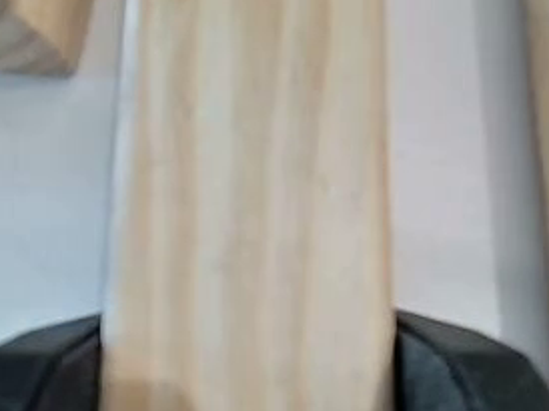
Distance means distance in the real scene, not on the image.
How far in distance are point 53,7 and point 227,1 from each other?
31mm

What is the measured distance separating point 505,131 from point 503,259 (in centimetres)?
2.2

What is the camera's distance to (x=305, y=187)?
8.8cm

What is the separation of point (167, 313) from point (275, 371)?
17 millimetres

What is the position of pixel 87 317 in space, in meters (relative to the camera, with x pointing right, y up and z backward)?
(-0.028, -0.017, -0.089)

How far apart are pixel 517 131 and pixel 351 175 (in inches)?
1.36

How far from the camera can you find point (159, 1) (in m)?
0.099

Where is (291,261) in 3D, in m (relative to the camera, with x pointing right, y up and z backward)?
(0.002, -0.008, -0.084)

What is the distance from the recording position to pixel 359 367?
0.078 meters

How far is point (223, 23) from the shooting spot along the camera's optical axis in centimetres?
9.8

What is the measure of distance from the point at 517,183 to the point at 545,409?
0.159 feet

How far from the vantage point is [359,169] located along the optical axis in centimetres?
8.9

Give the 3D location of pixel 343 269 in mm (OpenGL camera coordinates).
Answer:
(9, -9, -83)

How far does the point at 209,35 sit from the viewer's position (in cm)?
9.7

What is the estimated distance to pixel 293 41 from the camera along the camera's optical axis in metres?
0.097

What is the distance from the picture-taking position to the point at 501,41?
0.113 meters

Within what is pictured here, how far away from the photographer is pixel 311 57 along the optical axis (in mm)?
96

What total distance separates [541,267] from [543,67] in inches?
1.22
